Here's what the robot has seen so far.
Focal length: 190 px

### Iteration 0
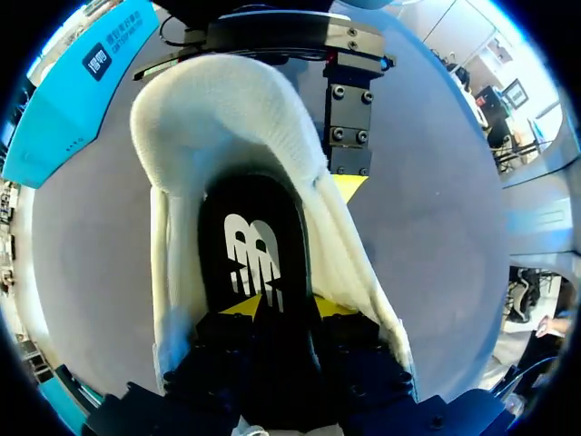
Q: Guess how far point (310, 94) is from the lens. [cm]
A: roughly 15.9 centimetres
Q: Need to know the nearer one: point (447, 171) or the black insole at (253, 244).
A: the black insole at (253, 244)
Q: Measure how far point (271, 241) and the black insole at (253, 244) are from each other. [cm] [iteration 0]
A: roughly 1.0 centimetres
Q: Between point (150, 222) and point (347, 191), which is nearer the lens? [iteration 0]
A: point (347, 191)

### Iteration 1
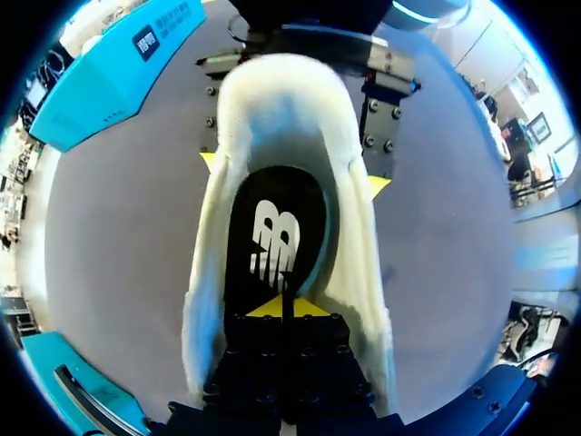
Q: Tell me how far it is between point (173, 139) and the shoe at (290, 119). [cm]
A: roughly 17.2 centimetres

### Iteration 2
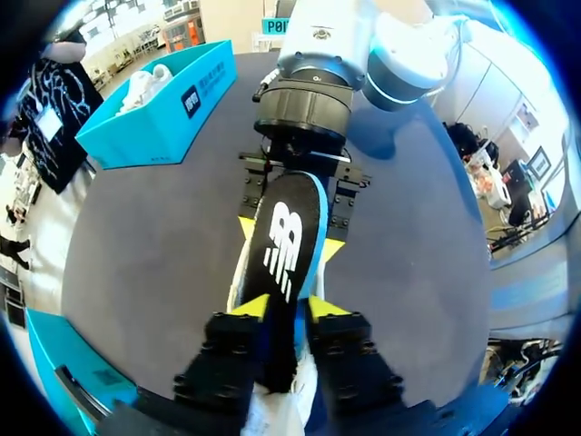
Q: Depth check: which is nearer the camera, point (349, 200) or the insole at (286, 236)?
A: the insole at (286, 236)
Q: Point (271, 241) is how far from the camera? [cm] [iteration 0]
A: roughly 10.2 centimetres
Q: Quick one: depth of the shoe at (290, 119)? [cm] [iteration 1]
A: roughly 6.2 centimetres

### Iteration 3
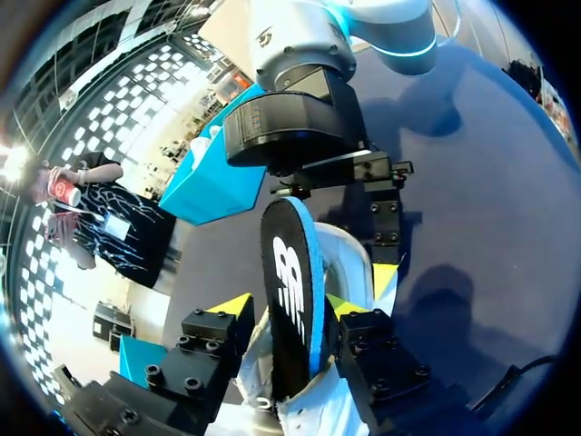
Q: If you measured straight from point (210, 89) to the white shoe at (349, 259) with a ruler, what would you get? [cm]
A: roughly 894.1 centimetres
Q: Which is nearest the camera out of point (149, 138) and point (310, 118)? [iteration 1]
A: point (310, 118)
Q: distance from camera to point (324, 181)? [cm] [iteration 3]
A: roughly 15.2 centimetres
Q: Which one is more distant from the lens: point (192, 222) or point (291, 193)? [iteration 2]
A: point (192, 222)
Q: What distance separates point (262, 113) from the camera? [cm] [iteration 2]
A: roughly 10.8 centimetres
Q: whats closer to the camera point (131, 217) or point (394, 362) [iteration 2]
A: point (394, 362)
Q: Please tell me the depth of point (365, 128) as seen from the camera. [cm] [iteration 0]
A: roughly 7.6 centimetres
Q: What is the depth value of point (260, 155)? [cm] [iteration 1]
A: roughly 8.7 centimetres
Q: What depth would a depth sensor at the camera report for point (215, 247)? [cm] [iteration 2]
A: roughly 24.5 centimetres
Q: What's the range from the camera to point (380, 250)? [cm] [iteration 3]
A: roughly 12.2 centimetres
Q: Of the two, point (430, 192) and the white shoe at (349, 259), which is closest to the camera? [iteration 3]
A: the white shoe at (349, 259)
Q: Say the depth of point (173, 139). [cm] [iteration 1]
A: roughly 16.7 centimetres
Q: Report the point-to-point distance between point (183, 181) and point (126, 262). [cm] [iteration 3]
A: roughly 54.3 centimetres
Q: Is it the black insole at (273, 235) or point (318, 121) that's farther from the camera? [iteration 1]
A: the black insole at (273, 235)
